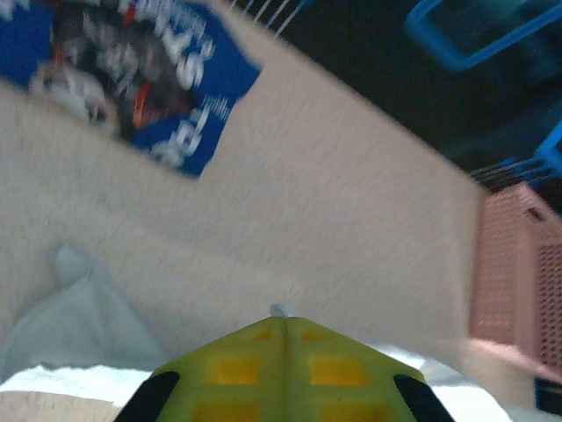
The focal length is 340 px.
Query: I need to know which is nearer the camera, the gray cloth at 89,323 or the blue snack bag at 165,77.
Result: the gray cloth
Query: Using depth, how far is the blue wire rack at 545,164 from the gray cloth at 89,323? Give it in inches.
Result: ~30.9 inches
